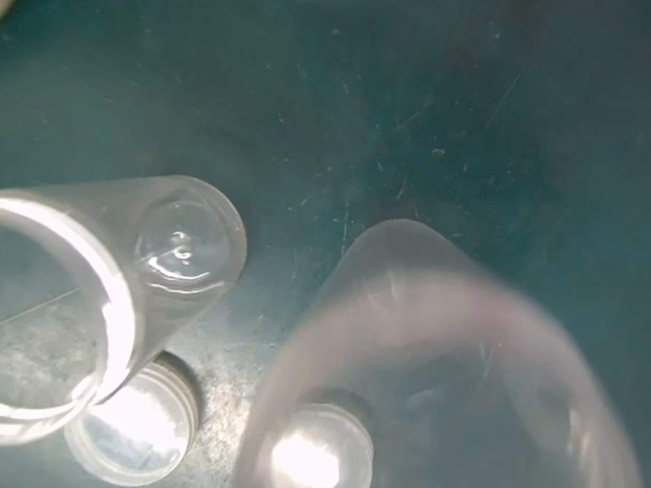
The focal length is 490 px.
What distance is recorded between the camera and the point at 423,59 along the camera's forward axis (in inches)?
8.60

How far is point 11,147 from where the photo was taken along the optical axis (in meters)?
0.240

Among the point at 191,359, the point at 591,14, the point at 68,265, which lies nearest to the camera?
the point at 68,265

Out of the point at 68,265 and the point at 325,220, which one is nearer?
the point at 68,265

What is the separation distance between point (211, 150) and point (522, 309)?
6.33 inches

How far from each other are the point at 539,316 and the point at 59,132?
9.08 inches

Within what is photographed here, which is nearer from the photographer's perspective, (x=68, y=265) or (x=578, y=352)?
(x=68, y=265)

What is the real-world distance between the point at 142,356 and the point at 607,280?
0.206m

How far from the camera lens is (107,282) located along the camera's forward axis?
0.125m

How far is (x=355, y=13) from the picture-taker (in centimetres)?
21.9

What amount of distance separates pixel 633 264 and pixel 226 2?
21.6 cm

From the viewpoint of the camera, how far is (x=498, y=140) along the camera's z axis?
219 millimetres

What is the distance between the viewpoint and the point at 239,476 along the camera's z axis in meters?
0.250

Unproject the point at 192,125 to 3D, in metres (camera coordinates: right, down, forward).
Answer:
(-0.054, -0.047, 0.231)

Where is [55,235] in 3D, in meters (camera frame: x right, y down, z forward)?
(-0.060, -0.001, 0.124)

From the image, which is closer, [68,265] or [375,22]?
[68,265]

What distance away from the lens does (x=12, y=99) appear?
23.7 centimetres

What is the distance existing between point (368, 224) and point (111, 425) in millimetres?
153

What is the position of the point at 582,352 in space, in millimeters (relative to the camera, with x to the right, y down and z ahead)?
(132, 51, 228)

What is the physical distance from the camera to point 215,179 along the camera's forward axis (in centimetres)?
23.3

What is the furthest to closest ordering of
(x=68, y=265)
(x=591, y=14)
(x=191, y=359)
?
1. (x=191, y=359)
2. (x=591, y=14)
3. (x=68, y=265)

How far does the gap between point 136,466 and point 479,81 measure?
0.235 meters

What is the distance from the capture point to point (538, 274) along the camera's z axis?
22.5cm
